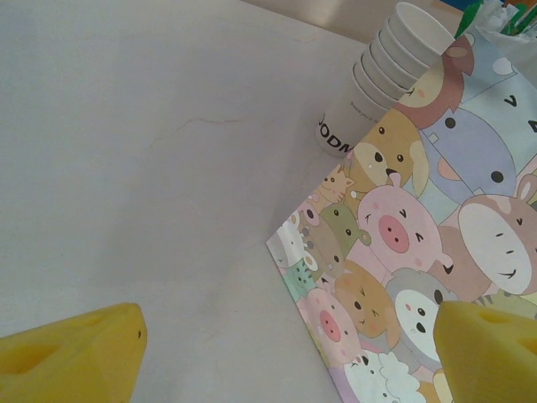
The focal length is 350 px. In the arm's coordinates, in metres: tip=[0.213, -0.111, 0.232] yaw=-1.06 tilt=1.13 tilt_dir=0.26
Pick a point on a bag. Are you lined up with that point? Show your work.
Bag: pixel (425, 244)
Spot straight below the gripper: (153, 395)
Gap right in the image ≈ 0.119 m
Gap up in the image ≈ 0.071 m
Image right, in the arm's axes = (cos(yaw), sin(yaw)) = (cos(-1.06), sin(-1.06)) = (0.489, -0.872)
Image up, in the arm's axes = (-sin(yaw), cos(yaw)) = (0.872, 0.489)
Move = gap right × image right + gap up × image up = 0.119 × (0.489, -0.872) + 0.071 × (0.872, 0.489) = (0.120, -0.069) m
Goal = tip + move = (0.213, -0.111) + (0.120, -0.069) = (0.333, -0.180) m
Distance to move = √(0.120² + (-0.069)²) = 0.138 m
Lined up (within 0.02 m)? 0.138 ≥ 0.02, so no
